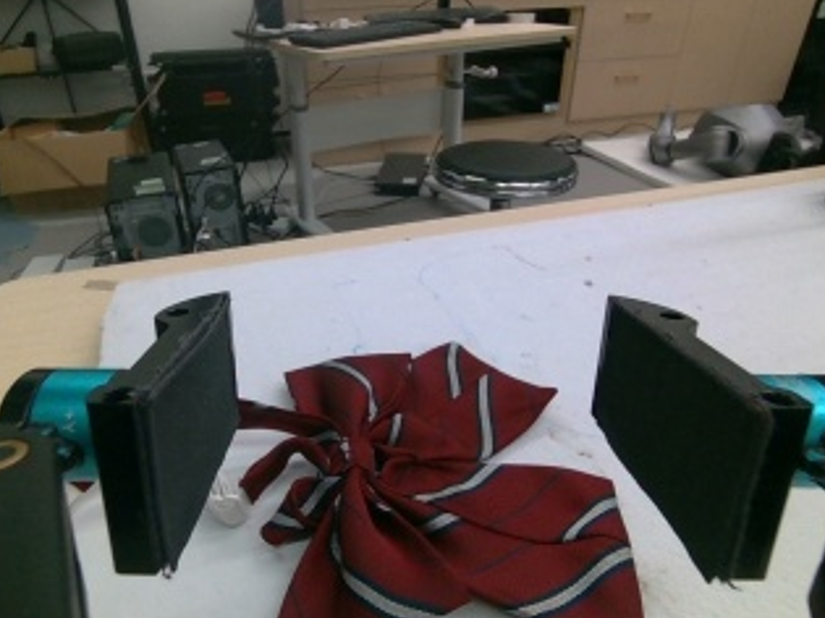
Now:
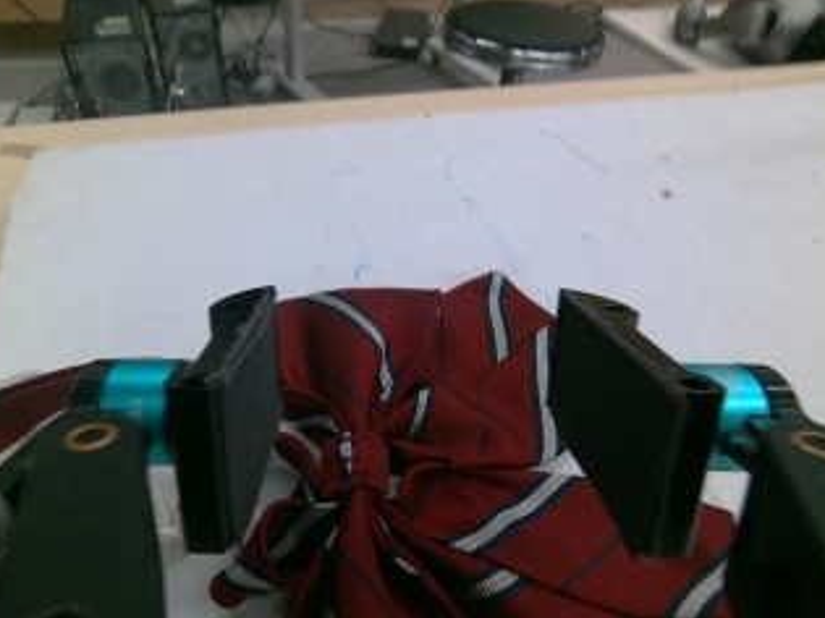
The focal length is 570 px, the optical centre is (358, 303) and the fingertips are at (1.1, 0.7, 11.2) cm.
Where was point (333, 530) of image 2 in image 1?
[338, 495]
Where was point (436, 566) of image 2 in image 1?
[405, 512]
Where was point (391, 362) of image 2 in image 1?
[376, 399]
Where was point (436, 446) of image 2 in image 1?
[406, 447]
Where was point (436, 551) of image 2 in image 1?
[404, 503]
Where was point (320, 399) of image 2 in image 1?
[328, 419]
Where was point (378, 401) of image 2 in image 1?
[366, 421]
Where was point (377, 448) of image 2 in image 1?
[366, 447]
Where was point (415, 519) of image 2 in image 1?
[391, 486]
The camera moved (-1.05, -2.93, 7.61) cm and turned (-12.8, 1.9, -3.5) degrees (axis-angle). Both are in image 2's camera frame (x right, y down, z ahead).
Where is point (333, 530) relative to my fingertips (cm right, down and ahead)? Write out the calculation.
In image 1: (338, 495)
Lens distortion: small
Without the rotation = (338, 495) rotated by (12.8, -1.9, 3.5) degrees = (313, 359)
Shift in y = 359 - 530 = -171 px
Pixels from centre = 359 - 303 = 56 px
Depth = (focal length · move down - pixels from centre · move ahead) / shift = (570 · (-2.93) - 56 · 7.61) / (-171) = (-1670.1 - 426.16) / (-171) = -2096.26 / (-171) = 12.3 cm
Right of the camera = (x - centre x) · depth / focal length = (333 - 358) · 12.3 / 570 = -0.5 cm
Down from the camera = (y - centre y) · depth / focal length = (530 - 303) · 12.3 / 570 = 4.9 cm
From the fingertips = (right, down, depth) - fingertips = (-0.5, 4.9, 12.3) - (1.1, 0.7, 11.2) = (-1.6, 4.2, 1.1) cm
If I closed now, would that point be between the fingertips? no
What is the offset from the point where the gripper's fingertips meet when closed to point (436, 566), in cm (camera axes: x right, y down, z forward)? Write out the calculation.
In image 1: (405, 512)
Lens distortion: small
Without the rotation = (405, 512) rotated by (12.8, -1.9, 3.5) degrees = (376, 378)
Shift in y = 378 - 566 = -188 px
Pixels from centre = 378 - 303 = 75 px
Depth = (focal length · move down - pixels from centre · move ahead) / shift = (570 · (-2.93) - 75 · 7.61) / (-188) = (-1670.1 - 570.75) / (-188) = -2240.85 / (-188) = 11.9 cm
Right of the camera = (x - centre x) · depth / focal length = (436 - 358) · 11.9 / 570 = 1.6 cm
Down from the camera = (y - centre y) · depth / focal length = (566 - 303) · 11.9 / 570 = 5.5 cm
From the fingertips = (right, down, depth) - fingertips = (1.6, 5.5, 11.9) - (1.1, 0.7, 11.2) = (0.5, 4.8, 0.7) cm
If I closed now, would that point be between the fingertips? no
